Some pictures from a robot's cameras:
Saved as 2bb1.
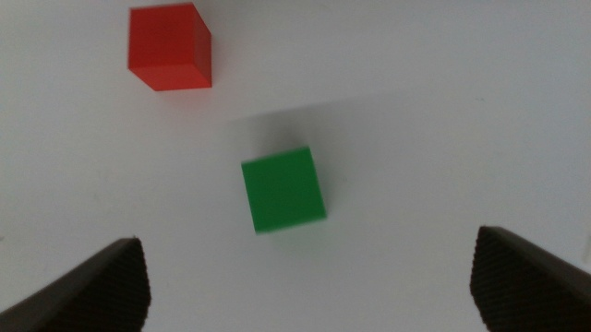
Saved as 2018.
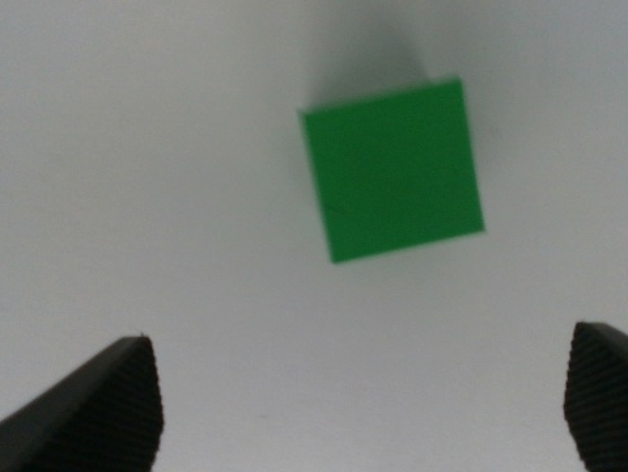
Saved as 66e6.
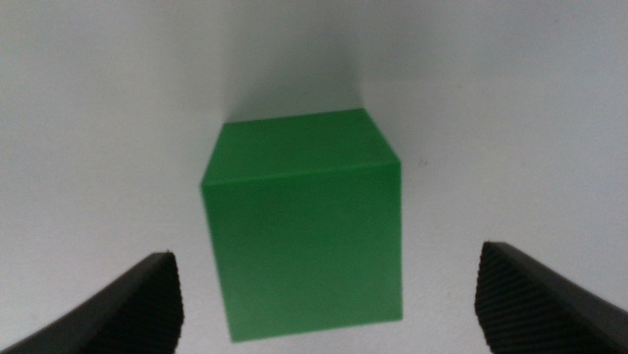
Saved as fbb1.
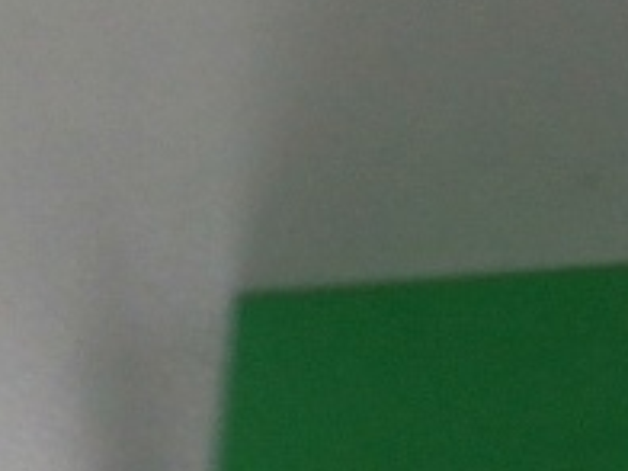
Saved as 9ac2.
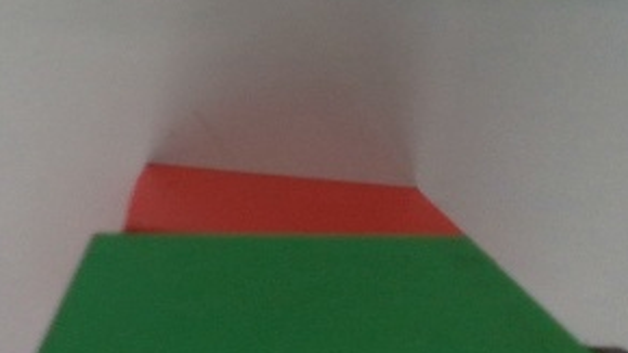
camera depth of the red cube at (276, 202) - 161 millimetres
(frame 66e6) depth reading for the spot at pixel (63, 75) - 135 millimetres
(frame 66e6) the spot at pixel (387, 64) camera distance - 142 millimetres
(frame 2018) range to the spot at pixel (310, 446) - 243 millimetres
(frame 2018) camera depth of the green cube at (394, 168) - 173 millimetres
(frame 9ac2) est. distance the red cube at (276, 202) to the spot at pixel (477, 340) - 60 millimetres
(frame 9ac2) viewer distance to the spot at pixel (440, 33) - 171 millimetres
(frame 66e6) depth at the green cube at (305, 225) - 105 millimetres
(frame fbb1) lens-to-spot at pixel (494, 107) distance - 109 millimetres
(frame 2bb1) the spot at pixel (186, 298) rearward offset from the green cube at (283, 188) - 43 millimetres
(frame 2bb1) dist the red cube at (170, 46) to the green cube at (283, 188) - 139 millimetres
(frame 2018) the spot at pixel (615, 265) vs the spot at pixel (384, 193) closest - the spot at pixel (384, 193)
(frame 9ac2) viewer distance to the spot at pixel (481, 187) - 177 millimetres
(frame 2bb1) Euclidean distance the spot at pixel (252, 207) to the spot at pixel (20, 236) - 210 millimetres
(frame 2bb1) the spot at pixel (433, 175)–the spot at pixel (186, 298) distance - 213 millimetres
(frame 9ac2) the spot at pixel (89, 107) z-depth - 164 millimetres
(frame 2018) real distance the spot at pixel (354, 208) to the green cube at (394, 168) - 17 millimetres
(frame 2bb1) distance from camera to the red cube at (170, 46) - 312 millimetres
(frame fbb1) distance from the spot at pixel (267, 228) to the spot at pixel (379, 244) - 9 millimetres
